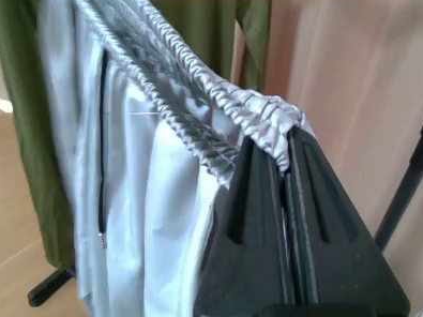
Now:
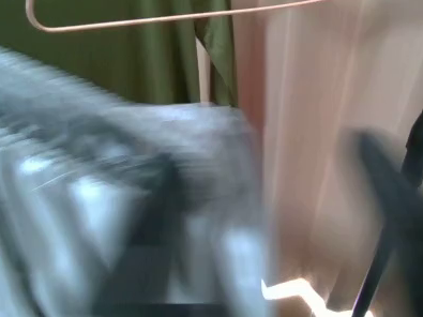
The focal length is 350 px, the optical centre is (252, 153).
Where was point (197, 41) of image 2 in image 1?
[236, 22]
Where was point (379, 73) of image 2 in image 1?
[401, 71]
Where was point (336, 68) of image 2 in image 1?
[361, 61]
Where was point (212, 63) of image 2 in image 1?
[246, 45]
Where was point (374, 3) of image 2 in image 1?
[405, 4]
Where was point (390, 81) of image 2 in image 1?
[410, 80]
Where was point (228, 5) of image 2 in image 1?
out of view
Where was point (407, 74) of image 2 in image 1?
out of view
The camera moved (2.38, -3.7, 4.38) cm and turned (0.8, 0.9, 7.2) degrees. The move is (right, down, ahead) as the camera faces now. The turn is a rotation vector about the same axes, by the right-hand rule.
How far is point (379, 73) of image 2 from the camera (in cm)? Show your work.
Match in image 1: (401, 71)
Lens distortion: small
With the camera's turn undone = (401, 71) rotated by (-0.8, -0.9, -7.2) degrees = (383, 59)
Disparity in y = 59 − 73 = -14 px
Pixels from centre = 59 − 153 = -94 px
Depth = (focal length × move down − pixels from centre × move ahead) ÷ disparity = (350 × (-3.7) − (-94) × 4.38) ÷ (-14) = (-1295 − (-411.72)) ÷ (-14) = -883.28 ÷ (-14) = 63.1 cm
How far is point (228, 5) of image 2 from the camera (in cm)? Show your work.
Match in image 1: out of view, so can't triangulate
Estimated depth ≈ 63.8 cm
